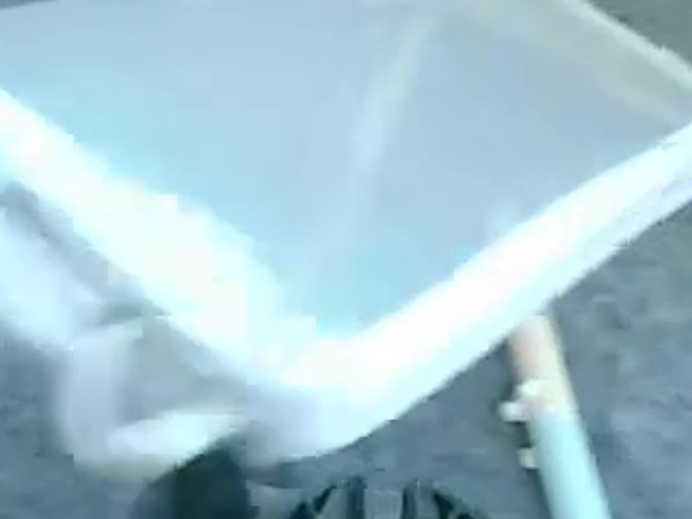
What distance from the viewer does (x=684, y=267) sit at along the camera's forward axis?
0.267 m

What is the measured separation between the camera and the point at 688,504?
0.720 ft

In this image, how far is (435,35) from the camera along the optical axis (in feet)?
1.086

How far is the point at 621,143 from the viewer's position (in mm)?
297

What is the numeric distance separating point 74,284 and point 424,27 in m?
0.184

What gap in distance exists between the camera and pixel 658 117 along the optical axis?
30.7cm

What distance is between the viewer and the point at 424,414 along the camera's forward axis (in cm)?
23.7

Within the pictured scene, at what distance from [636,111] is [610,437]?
12.2 centimetres

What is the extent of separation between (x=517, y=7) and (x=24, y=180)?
0.204 m

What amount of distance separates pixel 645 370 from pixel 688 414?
1.6 centimetres

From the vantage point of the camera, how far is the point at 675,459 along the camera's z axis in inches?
8.95

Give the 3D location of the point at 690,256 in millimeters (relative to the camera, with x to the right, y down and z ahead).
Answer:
(98, -1, 270)

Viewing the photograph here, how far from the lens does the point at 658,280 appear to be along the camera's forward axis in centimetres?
26.4

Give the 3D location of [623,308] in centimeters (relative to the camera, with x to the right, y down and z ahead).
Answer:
(7.5, 1.3, 25.8)

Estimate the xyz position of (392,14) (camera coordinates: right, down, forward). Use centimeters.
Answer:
(1.6, -8.3, 33.8)

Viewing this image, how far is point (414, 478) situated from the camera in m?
0.226
